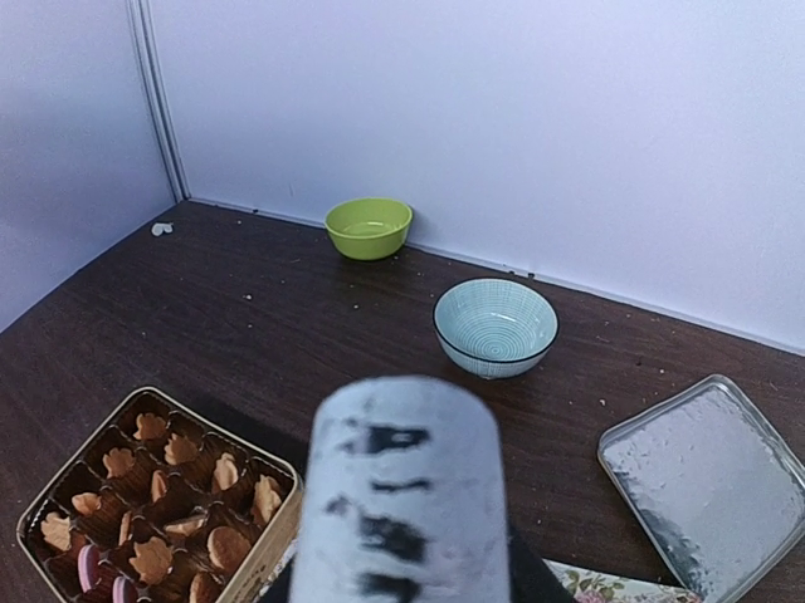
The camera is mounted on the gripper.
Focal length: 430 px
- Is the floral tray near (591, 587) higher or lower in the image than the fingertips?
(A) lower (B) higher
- (A) lower
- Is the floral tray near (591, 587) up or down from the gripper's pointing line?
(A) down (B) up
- (A) down
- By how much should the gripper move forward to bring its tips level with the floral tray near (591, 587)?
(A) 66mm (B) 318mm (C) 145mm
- (A) 66mm
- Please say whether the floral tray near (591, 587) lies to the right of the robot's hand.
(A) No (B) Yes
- (B) Yes
